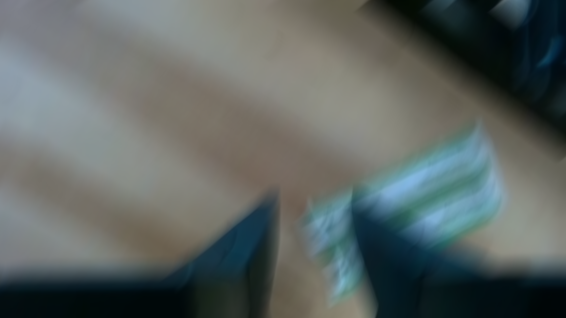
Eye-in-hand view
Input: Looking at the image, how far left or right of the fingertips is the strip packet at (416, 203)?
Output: Right by 4.6cm
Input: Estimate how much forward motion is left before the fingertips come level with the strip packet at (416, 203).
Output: 1.7cm
